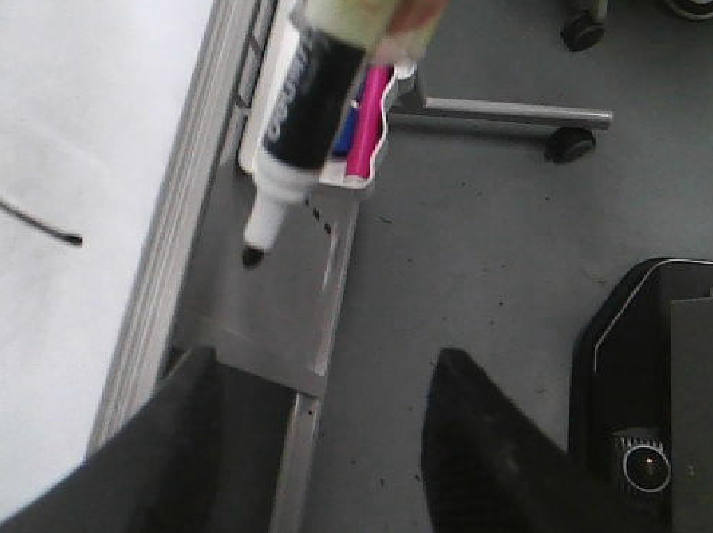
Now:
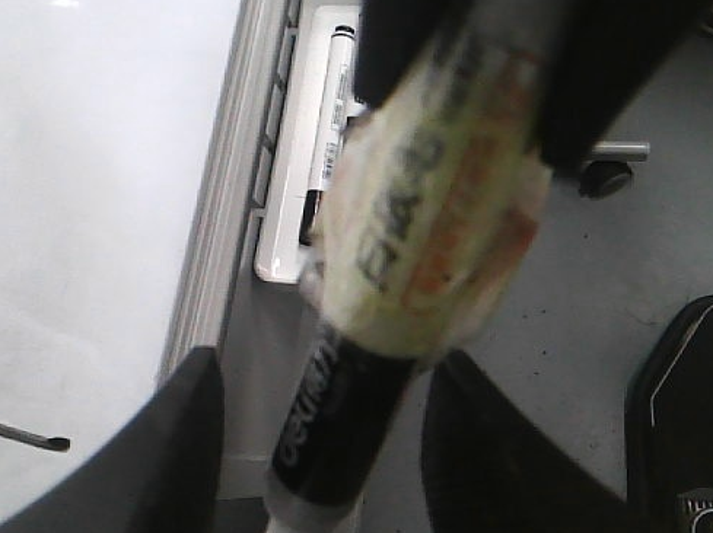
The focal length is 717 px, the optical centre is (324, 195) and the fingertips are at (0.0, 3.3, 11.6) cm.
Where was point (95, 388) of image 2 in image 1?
[106, 201]
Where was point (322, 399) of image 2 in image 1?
[300, 82]
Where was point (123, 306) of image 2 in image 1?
[131, 137]
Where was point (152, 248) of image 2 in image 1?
[157, 92]
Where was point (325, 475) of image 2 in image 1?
[297, 138]
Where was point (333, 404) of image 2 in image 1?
[307, 82]
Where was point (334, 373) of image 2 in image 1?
[310, 59]
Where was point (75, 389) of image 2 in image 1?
[89, 198]
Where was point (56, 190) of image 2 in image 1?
[78, 29]
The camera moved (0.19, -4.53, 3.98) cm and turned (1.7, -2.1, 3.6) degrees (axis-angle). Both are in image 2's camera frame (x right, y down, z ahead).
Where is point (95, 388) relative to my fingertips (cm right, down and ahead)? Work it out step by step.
Same point in image 1: (106, 201)
Lens distortion: small
With the camera's turn undone = (106, 201) rotated by (-1.7, 2.1, -3.6) degrees = (136, 235)
Disparity in y = 235 − 388 = -153 px
Pixels from centre = 235 − 195 = 40 px
Depth = (focal length × move down − pixels from centre × move ahead) ÷ disparity = (717 × (-4.53) − 40 × 3.98) ÷ (-153) = (-3248.01 − 159.2) ÷ (-153) = -3407.21 ÷ (-153) = 22.3 cm
Right of the camera = (x − centre x) × depth ÷ focal length = (95 − 324) × 22.3 ÷ 717 = -7.1 cm
Down from the camera = (y − centre y) × depth ÷ focal length = (388 − 195) × 22.3 ÷ 717 = 6.0 cm
From the fingertips = (right, down, depth) − fingertips = (-7.1, 6.0, 22.3) − (0.0, 3.3, 11.6) = (-7.1, 2.7, 10.7) cm
Between the fingers? no
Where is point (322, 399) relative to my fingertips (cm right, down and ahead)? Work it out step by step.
Same point in image 1: (300, 82)
Lens distortion: small
With the camera's turn undone = (300, 82) rotated by (-1.7, 2.1, -3.6) degrees = (320, 105)
Disparity in y = 105 − 399 = -294 px
Pixels from centre = 105 − 195 = -90 px
Depth = (focal length × move down − pixels from centre × move ahead) ÷ disparity = (717 × (-4.53) − (-90) × 3.98) ÷ (-294) = (-3248.01 − (-358.2)) ÷ (-294) = -2889.81 ÷ (-294) = 9.8 cm
Right of the camera = (x − centre x) × depth ÷ focal length = (322 − 324) × 9.8 ÷ 717 = 0.0 cm
Down from the camera = (y − centre y) × depth ÷ focal length = (399 − 195) × 9.8 ÷ 717 = 2.8 cm
From the fingertips = (right, down, depth) − fingertips = (0.0, 2.8, 9.8) − (0.0, 3.3, 11.6) = (0.0, -0.5, -1.8) cm
Between the fingers? maybe
